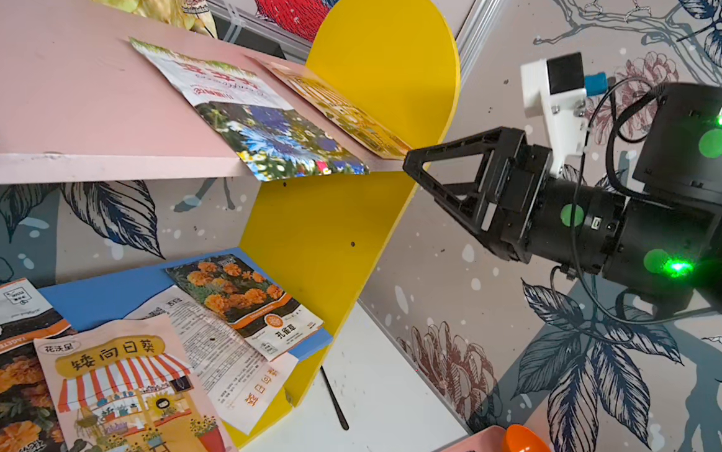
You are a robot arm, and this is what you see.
Roughly how far is point 103,239 from point 539,27 in the actual scene?
a. 0.552m
b. 0.391m
c. 0.277m
d. 0.778m
d
I need to know: is point 667,274 nearer the camera than point 103,239 is?
a. Yes
b. No
a
Looking at this photo, is point 686,268 farther from the camera than point 549,385?
a. Yes
b. No
b
